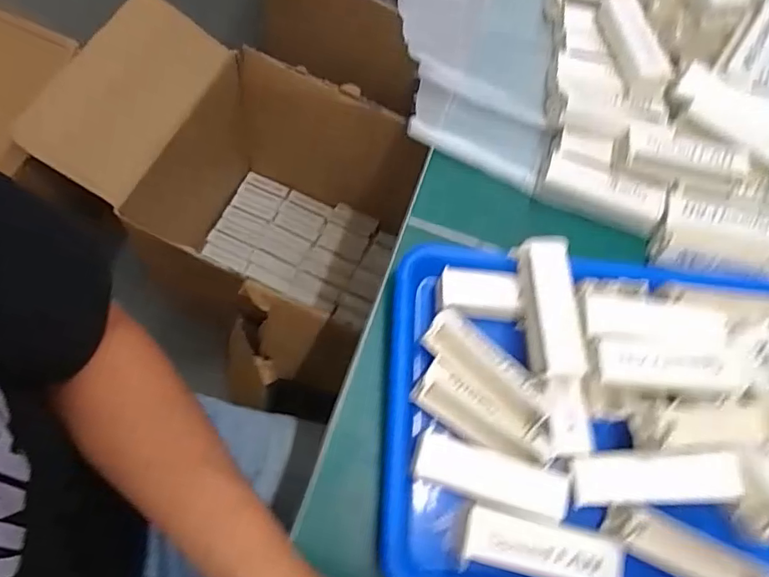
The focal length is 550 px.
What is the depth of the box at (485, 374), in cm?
40.2
